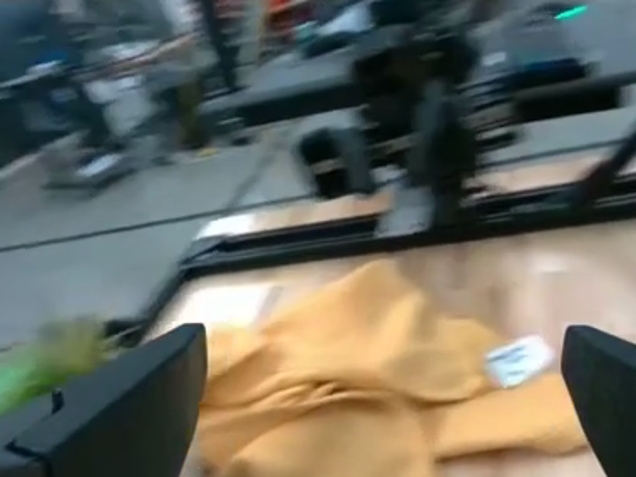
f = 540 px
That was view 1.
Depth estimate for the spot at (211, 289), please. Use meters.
0.702

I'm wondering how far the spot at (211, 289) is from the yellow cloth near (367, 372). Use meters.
0.333

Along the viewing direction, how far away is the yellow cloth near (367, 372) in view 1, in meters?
0.422

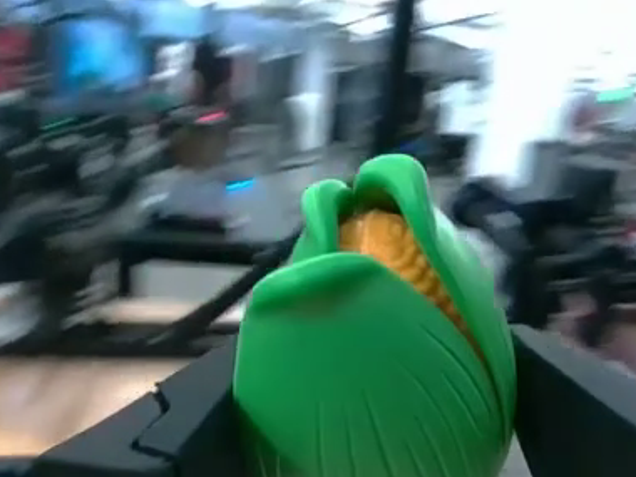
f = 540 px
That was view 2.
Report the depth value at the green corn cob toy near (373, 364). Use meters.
0.071

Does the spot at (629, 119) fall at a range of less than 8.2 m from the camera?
Yes.

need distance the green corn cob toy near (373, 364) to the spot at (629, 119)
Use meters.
4.084

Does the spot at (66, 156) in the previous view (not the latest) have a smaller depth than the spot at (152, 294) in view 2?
No.

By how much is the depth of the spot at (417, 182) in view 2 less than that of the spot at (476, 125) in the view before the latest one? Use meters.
0.341

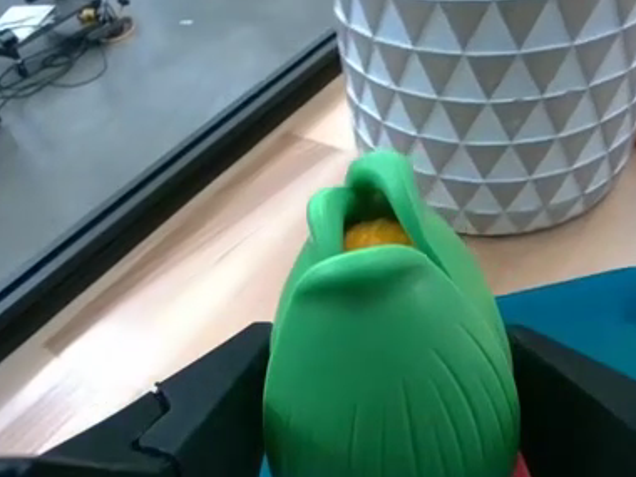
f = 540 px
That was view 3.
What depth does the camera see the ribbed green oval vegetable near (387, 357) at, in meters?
0.072

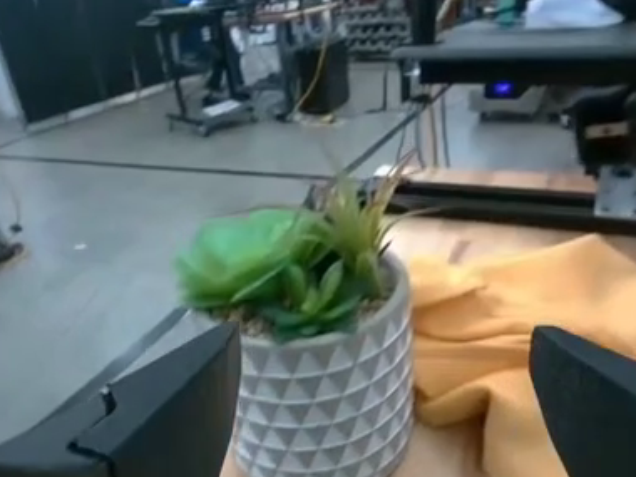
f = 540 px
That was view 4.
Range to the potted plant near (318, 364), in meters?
0.277

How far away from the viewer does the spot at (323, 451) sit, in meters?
0.303

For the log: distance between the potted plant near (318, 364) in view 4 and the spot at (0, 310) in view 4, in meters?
2.370

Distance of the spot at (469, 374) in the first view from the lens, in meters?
0.433

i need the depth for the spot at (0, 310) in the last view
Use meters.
2.247

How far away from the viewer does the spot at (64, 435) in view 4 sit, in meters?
0.063

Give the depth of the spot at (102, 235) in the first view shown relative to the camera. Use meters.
3.434

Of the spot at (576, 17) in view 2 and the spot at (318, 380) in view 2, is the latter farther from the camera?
No.

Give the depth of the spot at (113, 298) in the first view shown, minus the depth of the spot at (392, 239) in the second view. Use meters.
2.527

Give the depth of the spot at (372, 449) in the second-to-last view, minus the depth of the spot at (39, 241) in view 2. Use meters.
-0.352

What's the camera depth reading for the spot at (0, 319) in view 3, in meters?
0.240

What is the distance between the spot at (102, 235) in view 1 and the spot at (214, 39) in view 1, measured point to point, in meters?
2.743

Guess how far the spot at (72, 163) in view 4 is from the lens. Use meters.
4.095

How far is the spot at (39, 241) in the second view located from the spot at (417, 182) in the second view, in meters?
0.414

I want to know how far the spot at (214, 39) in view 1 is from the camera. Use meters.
0.971

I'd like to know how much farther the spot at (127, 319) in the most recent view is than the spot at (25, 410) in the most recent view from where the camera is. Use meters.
0.389

